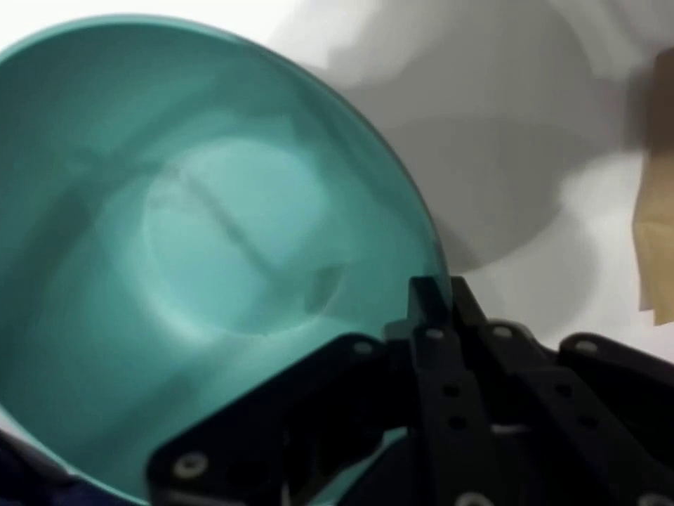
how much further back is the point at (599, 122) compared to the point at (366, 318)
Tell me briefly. 87 mm farther.
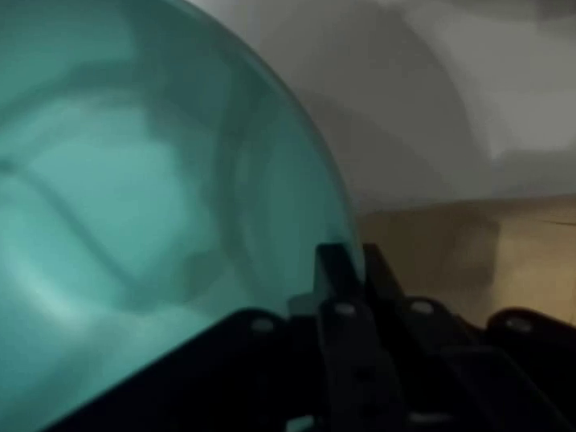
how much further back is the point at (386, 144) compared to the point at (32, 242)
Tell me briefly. 49 mm farther.
